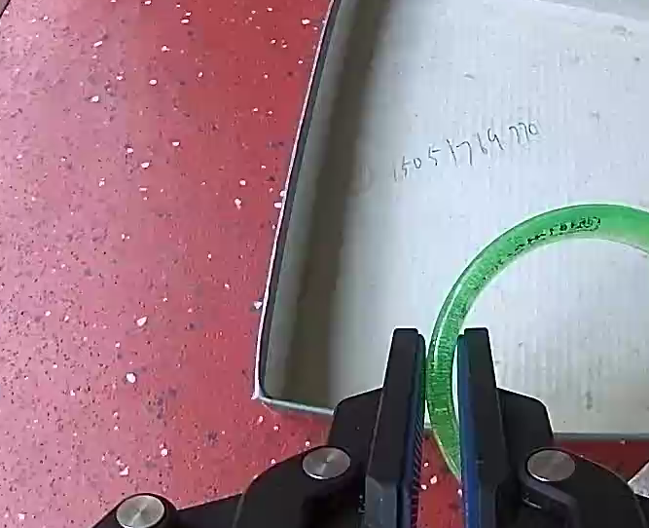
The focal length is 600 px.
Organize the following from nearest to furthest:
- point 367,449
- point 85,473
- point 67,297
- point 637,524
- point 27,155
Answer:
point 637,524
point 367,449
point 85,473
point 67,297
point 27,155

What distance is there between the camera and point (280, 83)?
24.9 centimetres

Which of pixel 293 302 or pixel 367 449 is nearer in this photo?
pixel 367 449

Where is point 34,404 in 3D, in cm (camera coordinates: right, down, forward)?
(-10.9, 5.4, 20.1)

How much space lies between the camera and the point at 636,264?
8.03 inches

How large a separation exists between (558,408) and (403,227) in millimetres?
85

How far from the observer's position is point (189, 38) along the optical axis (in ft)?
0.857

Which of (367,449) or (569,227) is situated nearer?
(367,449)

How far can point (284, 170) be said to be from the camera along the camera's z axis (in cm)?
23.2

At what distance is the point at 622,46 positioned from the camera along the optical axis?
24.4 cm

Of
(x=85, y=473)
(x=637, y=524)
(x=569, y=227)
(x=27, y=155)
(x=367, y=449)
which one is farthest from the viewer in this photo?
(x=27, y=155)

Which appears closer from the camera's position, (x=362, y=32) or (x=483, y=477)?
(x=483, y=477)

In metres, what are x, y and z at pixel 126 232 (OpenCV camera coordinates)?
(-0.077, -0.011, 0.225)

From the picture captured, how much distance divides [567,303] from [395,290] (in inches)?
2.44

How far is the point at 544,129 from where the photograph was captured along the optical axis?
0.747ft

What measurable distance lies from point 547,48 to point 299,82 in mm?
113

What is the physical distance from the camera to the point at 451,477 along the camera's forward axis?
186mm

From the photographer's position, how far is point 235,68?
0.831 feet

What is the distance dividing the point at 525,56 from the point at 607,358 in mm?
137

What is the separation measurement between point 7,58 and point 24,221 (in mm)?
98

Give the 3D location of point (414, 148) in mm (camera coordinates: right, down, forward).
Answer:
(34, -45, 228)

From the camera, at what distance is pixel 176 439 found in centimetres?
19.6

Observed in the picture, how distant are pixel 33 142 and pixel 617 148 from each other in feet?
0.831
